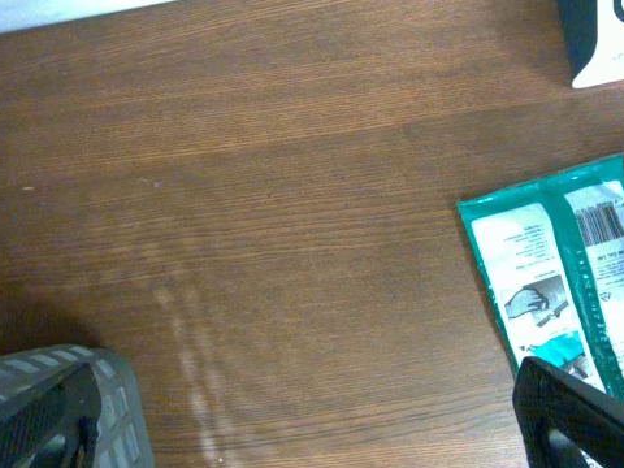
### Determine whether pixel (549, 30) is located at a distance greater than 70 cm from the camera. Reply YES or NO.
NO

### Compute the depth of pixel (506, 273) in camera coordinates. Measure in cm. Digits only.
34.7

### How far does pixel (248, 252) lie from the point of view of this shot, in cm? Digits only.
38.1

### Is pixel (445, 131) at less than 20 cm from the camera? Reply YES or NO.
NO

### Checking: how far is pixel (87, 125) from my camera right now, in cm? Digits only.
39.6

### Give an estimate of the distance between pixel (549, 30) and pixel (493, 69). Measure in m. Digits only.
0.060

